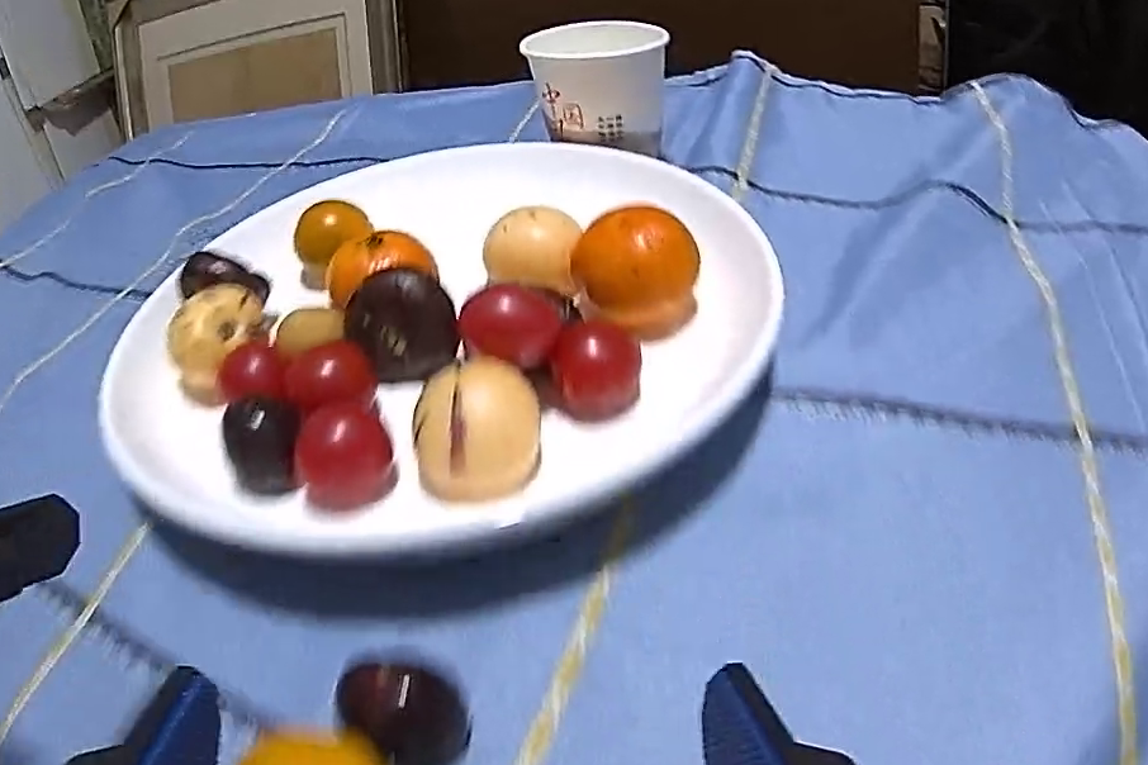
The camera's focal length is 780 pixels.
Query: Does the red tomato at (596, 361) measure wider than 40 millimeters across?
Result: no
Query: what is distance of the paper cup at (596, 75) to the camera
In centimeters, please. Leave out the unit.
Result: 32.5
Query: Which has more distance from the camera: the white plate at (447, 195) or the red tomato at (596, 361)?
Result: white plate
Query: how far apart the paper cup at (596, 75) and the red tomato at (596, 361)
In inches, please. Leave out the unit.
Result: 6.8
